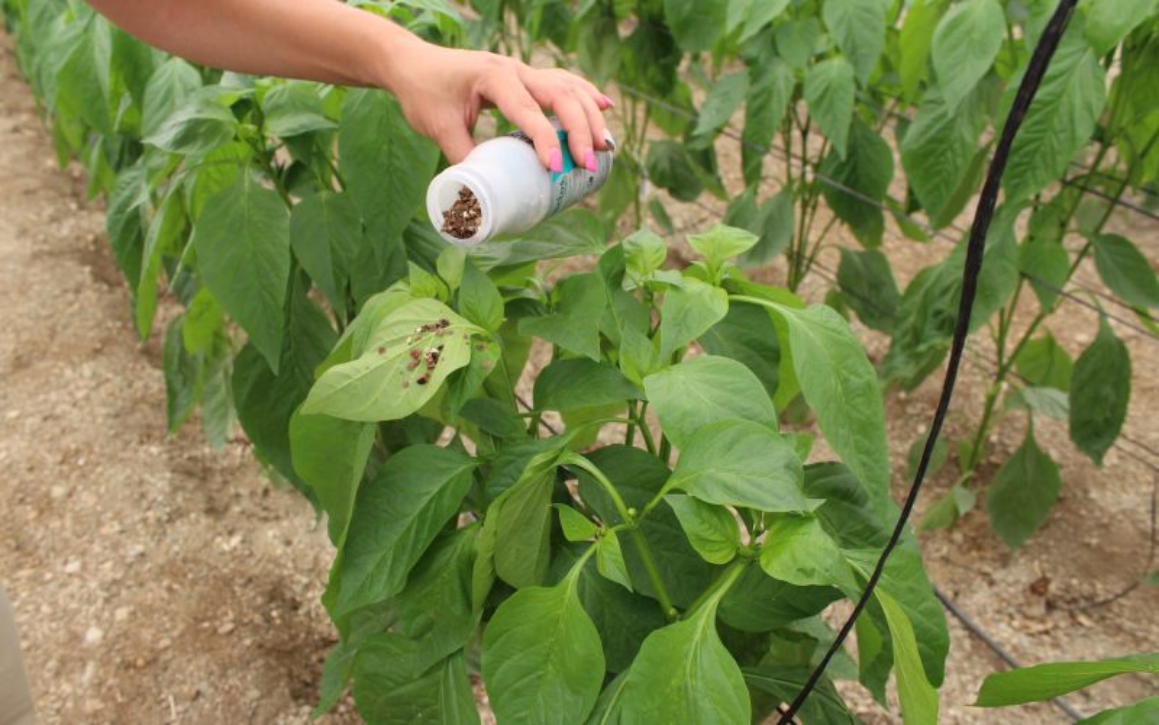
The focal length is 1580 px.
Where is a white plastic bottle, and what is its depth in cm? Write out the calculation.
Location: (512, 186)
Endpoints: (426, 203), (610, 167)
Size in pixels = sqrt((610 - 426)^2 + (203 - 167)^2) = 187 px
Physical size: about 12.5 cm
Distance from the camera = focal length * physical size / size in pixels = 1580 * 12.5 / 187 = 105.6 cm
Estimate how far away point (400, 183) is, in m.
1.352
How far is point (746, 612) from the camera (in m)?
1.045
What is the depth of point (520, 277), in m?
1.224
